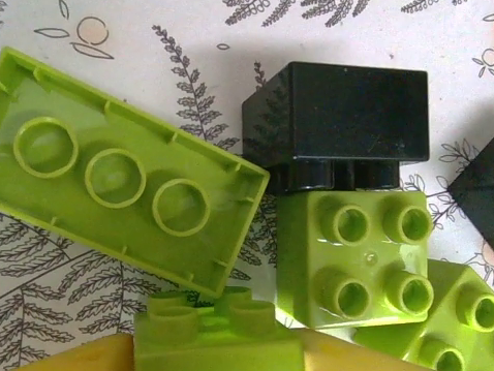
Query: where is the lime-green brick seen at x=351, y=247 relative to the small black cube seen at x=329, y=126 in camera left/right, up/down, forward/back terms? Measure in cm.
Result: 0.9 right, 2.5 down, 1.1 forward
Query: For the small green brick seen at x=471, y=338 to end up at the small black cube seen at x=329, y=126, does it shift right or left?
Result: left
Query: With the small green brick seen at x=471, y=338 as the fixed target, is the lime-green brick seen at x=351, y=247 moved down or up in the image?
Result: down
